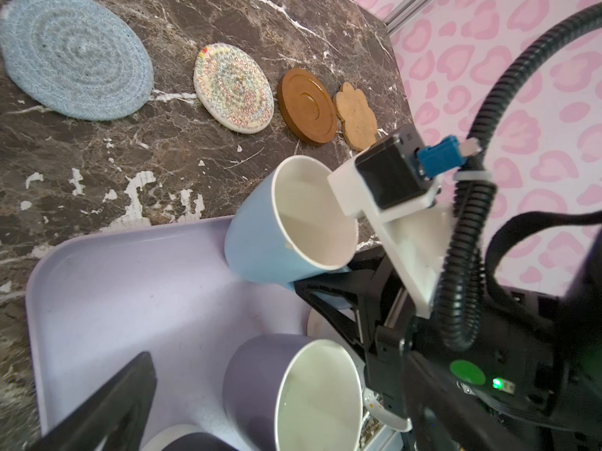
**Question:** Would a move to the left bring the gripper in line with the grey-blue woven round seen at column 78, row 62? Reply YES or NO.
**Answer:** YES.

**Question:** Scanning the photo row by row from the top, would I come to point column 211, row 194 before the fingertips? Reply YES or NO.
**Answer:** YES.

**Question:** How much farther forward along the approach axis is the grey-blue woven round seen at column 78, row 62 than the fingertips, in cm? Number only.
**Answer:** 18.5

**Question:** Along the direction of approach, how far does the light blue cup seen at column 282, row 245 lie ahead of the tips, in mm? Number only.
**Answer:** 80

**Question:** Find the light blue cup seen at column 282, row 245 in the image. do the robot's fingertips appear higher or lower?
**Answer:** Lower.

